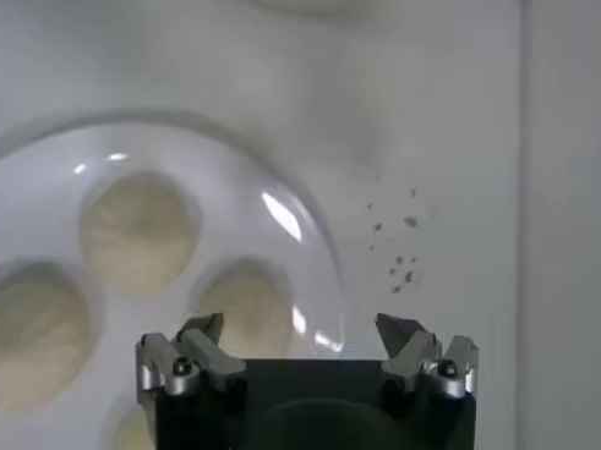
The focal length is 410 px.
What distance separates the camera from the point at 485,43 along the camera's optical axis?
1.562 feet

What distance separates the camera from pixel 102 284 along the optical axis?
0.959ft

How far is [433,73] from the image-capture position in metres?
0.443

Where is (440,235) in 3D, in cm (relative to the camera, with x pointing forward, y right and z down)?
(42.8, 14.4, 1.1)

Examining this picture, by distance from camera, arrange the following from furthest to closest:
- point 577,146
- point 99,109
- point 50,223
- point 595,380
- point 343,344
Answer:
point 577,146, point 595,380, point 343,344, point 99,109, point 50,223

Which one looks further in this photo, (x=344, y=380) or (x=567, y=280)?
(x=567, y=280)

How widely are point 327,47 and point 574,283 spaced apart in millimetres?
348

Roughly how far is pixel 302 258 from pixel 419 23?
0.950 feet

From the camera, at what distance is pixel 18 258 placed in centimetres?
26.8

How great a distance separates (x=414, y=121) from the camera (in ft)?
1.401

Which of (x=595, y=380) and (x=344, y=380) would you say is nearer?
(x=344, y=380)

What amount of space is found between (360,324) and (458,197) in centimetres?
17.7

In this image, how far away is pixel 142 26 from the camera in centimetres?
32.5

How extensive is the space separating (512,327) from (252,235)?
0.318 metres

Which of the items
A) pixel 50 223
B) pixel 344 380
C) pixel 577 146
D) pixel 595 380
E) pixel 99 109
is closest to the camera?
pixel 344 380

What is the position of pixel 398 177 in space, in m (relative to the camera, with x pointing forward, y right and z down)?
(0.413, 0.098, -0.047)

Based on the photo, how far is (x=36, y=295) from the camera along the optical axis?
0.249 m

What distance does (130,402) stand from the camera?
29.5cm

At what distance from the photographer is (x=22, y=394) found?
0.232 meters

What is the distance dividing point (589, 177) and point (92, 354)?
1.615ft

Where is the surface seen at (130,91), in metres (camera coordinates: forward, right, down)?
(0.317, -0.136, -0.107)

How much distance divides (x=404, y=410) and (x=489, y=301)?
0.351m

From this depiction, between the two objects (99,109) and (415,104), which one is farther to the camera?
(415,104)
